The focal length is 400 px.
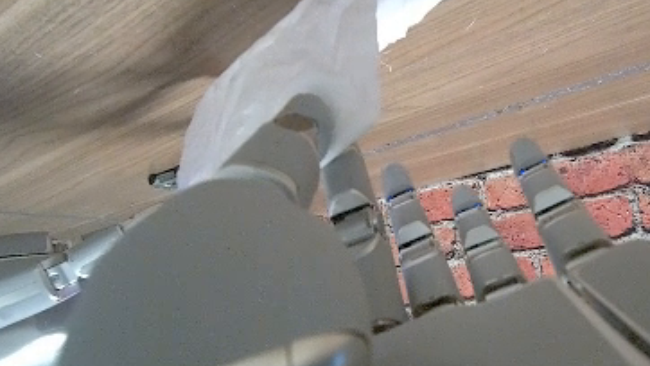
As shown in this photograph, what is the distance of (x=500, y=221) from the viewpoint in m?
0.659

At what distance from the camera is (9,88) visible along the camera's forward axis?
0.325 meters

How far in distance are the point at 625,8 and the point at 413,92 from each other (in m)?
0.172

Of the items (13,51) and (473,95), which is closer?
(13,51)

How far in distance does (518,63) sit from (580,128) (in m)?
0.256

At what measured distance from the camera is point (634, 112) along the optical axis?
0.459 metres

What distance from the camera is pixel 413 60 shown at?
0.315 metres

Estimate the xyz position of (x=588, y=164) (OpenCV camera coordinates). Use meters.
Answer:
(0.427, -0.030, 0.589)

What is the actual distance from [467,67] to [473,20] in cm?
6.6

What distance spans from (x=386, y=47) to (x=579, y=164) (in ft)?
1.569

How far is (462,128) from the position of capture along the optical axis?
18.28 inches

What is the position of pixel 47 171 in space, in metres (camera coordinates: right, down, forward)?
(-0.291, -0.008, 0.492)

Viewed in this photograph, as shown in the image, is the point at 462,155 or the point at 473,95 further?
the point at 462,155

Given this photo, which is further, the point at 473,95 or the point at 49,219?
the point at 49,219

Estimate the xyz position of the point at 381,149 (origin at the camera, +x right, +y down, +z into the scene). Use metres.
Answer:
(0.076, -0.039, 0.514)

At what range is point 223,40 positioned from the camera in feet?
0.919

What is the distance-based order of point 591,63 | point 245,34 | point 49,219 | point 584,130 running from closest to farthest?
point 245,34 < point 591,63 < point 584,130 < point 49,219

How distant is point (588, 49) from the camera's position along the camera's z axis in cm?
31.2

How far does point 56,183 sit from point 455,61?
0.479 metres

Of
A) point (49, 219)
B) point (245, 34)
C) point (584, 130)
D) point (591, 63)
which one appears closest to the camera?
point (245, 34)

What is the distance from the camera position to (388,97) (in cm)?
37.5

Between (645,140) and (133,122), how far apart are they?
0.673 m

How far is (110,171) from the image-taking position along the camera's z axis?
1.666 feet
